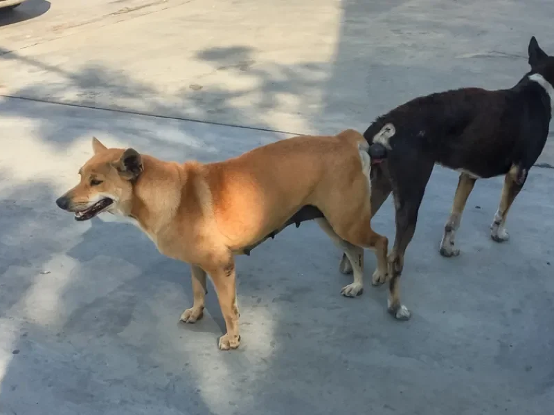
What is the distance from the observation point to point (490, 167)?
3481 millimetres

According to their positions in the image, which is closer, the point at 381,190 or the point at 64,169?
the point at 381,190

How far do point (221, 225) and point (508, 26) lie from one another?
324 inches

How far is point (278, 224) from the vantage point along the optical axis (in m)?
3.01

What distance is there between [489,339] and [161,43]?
6.89 m

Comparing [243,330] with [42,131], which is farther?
[42,131]

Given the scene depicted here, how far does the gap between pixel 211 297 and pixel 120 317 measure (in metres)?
0.53

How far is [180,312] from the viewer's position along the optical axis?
10.7 ft

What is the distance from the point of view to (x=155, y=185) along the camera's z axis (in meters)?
2.74

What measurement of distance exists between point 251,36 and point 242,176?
646 centimetres

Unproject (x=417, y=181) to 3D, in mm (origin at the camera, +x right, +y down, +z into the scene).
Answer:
(750, -139, 3102)

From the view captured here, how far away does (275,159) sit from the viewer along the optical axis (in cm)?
288

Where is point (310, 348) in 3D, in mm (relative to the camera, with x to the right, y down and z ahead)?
(172, 725, 2964)

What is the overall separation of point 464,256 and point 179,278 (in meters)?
1.83

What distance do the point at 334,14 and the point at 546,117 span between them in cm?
735

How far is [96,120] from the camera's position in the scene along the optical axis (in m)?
5.70

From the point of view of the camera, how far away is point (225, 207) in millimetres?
2817

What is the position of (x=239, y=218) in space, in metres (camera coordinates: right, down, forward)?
(-0.19, 0.06, 2.84)

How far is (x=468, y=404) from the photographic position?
8.57 feet

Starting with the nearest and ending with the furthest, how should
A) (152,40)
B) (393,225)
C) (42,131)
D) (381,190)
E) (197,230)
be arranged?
(197,230) → (381,190) → (393,225) → (42,131) → (152,40)

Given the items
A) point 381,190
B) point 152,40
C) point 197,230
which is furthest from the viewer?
point 152,40

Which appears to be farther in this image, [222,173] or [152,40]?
[152,40]

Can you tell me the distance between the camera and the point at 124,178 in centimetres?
267
